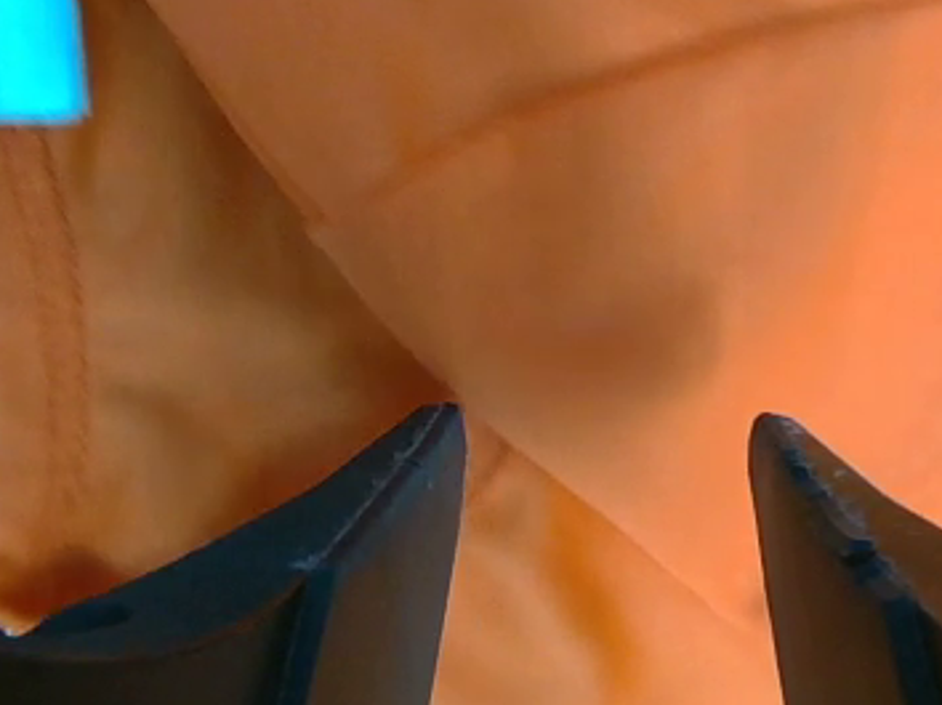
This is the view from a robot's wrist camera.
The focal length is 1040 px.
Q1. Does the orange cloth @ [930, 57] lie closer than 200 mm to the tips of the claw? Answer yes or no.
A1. yes

